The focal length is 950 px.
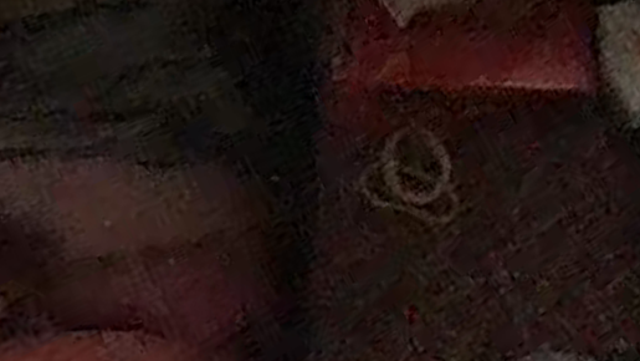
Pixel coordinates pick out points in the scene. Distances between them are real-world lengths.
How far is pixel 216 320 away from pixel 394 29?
0.789ft

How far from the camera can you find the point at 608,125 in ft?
2.184

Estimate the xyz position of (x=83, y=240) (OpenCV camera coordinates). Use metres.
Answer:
(-0.166, 0.042, 0.720)

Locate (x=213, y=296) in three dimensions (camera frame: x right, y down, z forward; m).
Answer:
(-0.073, 0.081, 0.695)

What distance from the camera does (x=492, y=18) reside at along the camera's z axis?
2.204 ft

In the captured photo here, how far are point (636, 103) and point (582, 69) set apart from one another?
4.6cm

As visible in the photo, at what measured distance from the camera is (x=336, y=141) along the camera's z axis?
26.69 inches

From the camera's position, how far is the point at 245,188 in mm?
705

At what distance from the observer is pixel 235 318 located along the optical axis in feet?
2.262

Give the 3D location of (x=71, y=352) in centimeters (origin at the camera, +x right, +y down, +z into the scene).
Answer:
(-16.7, 11.7, 69.6)

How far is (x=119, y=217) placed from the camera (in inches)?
28.48

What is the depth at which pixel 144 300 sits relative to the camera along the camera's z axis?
0.702 m

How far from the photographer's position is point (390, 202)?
0.660 m

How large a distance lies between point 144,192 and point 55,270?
8.1 cm

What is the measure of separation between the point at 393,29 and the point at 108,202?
0.244m

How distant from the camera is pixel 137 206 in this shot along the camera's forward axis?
0.725 m
